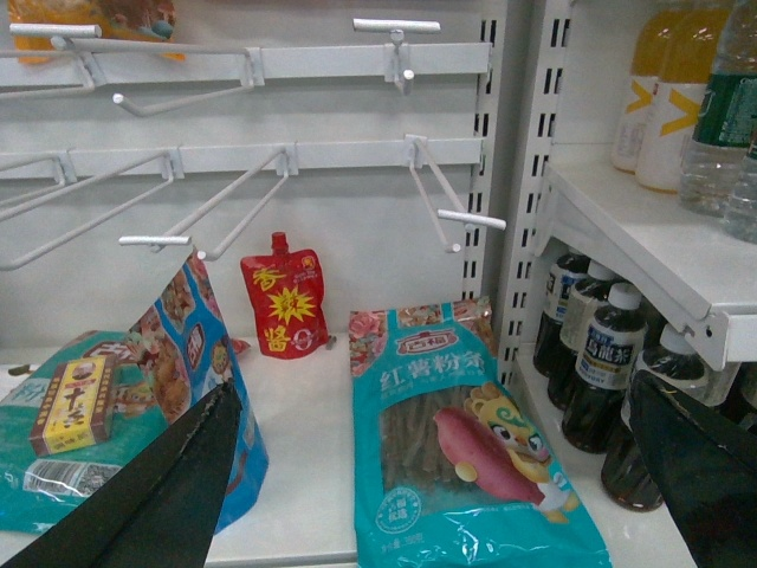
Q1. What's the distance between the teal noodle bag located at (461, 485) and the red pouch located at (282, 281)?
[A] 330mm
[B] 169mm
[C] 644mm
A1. A

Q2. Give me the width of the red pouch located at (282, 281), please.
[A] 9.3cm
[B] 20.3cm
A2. A

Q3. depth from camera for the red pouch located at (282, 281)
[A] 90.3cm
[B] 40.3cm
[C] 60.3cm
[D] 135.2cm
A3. C

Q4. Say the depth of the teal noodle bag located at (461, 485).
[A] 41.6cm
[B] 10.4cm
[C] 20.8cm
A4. A

